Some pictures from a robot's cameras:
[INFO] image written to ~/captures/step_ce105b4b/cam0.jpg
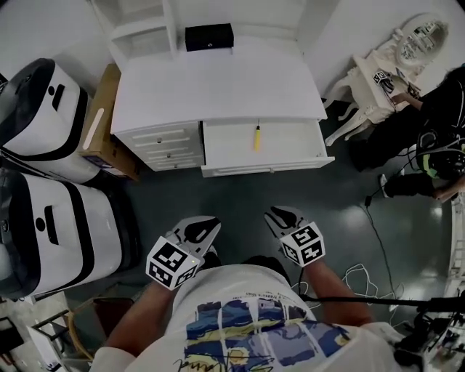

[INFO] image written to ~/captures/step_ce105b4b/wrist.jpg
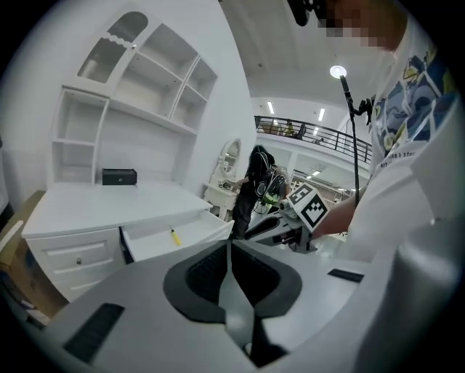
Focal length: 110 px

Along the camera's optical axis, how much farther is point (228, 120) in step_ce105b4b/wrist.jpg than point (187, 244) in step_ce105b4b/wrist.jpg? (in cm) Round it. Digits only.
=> 94
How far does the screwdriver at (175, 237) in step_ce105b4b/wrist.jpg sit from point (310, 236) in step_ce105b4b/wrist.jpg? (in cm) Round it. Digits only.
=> 57
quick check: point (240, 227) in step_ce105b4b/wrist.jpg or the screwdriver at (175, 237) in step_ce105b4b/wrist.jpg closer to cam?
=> screwdriver at (175, 237) in step_ce105b4b/wrist.jpg
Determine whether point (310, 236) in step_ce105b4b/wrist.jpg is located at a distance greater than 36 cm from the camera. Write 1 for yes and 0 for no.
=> 0
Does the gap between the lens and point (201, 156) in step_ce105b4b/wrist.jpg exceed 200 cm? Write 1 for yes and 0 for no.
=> 0
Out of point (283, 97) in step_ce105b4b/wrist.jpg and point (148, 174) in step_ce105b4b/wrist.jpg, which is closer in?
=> point (148, 174) in step_ce105b4b/wrist.jpg
